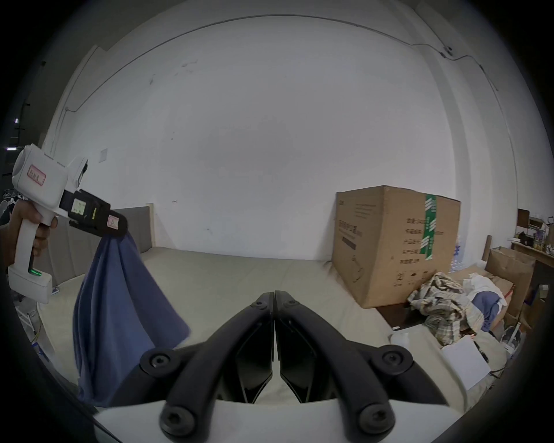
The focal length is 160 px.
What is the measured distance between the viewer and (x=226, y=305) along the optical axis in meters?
0.576

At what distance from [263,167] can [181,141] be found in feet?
2.490

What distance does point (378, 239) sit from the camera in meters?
0.533

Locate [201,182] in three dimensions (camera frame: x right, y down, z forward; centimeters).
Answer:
(-58.0, -30.4, 115.1)

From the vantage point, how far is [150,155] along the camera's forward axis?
114.8 cm

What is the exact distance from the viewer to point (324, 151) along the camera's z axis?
1.063 meters

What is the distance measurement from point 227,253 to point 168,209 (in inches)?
25.61

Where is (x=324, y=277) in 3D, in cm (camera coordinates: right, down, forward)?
(27.1, 31.5, 88.1)

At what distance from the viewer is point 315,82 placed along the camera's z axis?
981 millimetres

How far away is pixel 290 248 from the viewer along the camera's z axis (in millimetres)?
1170

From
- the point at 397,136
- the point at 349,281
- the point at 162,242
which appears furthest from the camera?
the point at 162,242

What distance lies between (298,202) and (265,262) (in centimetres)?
46.9

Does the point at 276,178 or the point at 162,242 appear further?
the point at 162,242

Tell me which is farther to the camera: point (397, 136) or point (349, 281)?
point (397, 136)

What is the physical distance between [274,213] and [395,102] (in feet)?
4.800

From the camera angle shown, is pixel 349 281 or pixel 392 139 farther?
pixel 392 139

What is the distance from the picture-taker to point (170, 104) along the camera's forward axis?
1077 mm

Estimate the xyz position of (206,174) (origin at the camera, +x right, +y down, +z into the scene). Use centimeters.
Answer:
(-54.0, -35.9, 114.2)

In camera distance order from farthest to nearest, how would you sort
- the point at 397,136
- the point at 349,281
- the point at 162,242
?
the point at 162,242, the point at 397,136, the point at 349,281

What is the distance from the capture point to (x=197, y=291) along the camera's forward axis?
0.649m

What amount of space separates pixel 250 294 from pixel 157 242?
114.7 centimetres

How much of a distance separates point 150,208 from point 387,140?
80.96 inches

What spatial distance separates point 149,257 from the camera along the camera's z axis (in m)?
0.931
